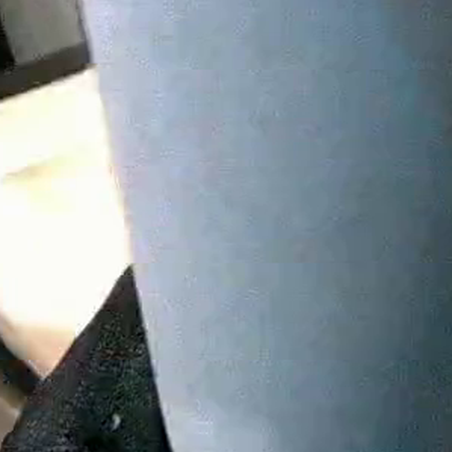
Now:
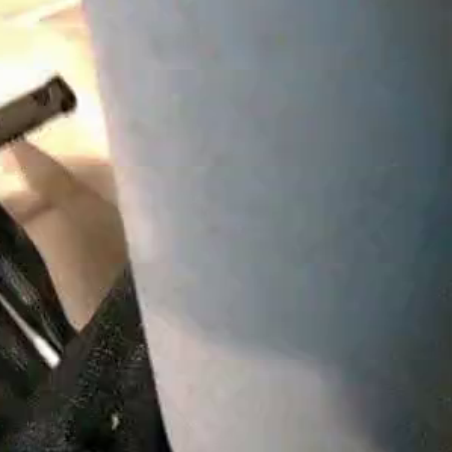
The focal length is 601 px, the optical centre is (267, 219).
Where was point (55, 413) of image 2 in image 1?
on the gripper
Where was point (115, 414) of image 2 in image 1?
on the gripper
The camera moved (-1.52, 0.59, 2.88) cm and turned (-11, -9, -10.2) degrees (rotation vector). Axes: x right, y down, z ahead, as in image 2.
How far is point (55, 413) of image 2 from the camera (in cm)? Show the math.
Same point in image 1: it moves with the camera, so can't triangulate
Depth ≈ 7.2 cm
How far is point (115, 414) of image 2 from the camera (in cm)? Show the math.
Same point in image 1: it moves with the camera, so can't triangulate
Depth ≈ 7.4 cm
